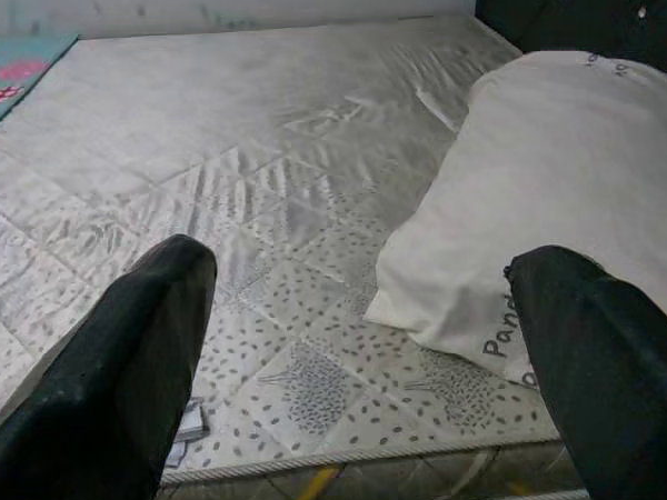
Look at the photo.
Query: What distance is the point at <77, 118> from the camera at (cm)? Tell me briefly.
Result: Depth: 94.6 cm.
Query: What distance is the point at <317, 78> from the camera at (cm)? Tell me briefly.
Result: Depth: 107.2 cm.
Query: What distance is the point at <544, 12> from the camera at (cm)? Tell me briefly.
Result: Depth: 106.8 cm.
Query: What distance is the point at <61, 95> from the camera at (cm)? Tell me briefly.
Result: Depth: 104.0 cm.
Query: What distance is the point at <498, 169> from the camera at (cm)? Tell me briefly.
Result: Depth: 51.9 cm.
Query: What distance is the point at <540, 306> from the camera at (cm)? Tell me briefly.
Result: Depth: 9.3 cm.
Query: How far does the camera sit from the point at <529, 410> (cm)? Tell me briefly.
Result: Somewhere near 45.3 cm.
